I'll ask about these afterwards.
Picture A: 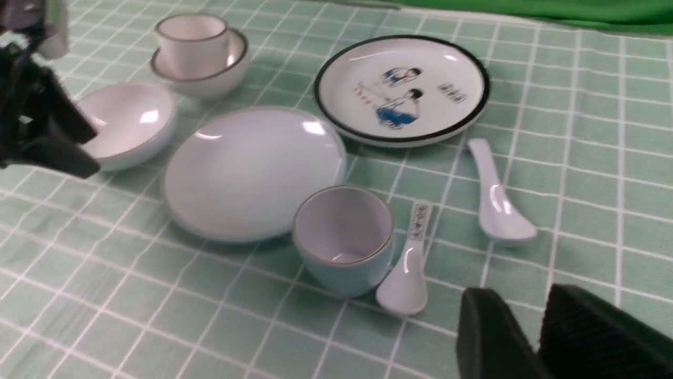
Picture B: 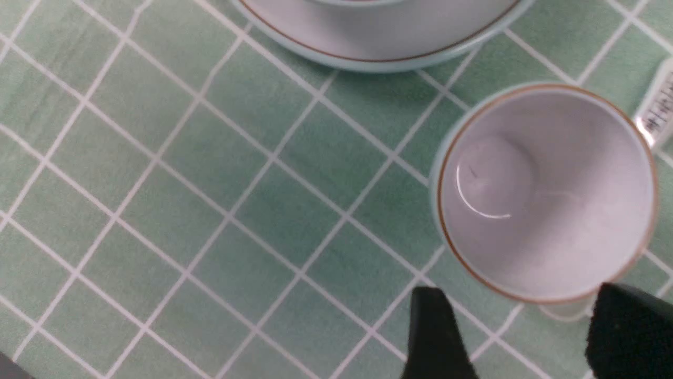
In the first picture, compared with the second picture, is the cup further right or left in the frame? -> left
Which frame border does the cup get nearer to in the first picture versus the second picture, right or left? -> left
